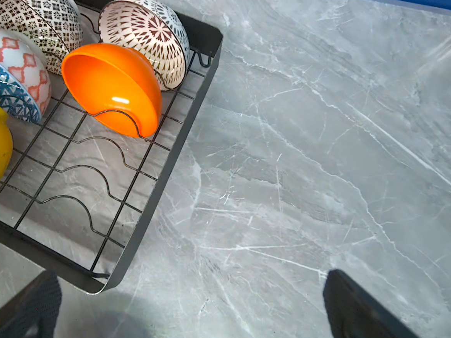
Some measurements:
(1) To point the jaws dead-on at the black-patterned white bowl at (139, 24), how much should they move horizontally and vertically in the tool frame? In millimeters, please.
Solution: left: 62 mm and up: 65 mm
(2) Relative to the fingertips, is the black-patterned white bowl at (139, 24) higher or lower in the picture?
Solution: higher
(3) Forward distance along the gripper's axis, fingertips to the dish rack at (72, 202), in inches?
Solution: 6.9 in
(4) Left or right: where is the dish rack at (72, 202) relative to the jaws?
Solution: left
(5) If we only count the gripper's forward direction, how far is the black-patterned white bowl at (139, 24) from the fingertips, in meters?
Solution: 0.228 m
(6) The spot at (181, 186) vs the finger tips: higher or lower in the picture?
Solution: higher
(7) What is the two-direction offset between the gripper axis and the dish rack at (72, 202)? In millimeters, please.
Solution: left: 148 mm and down: 112 mm
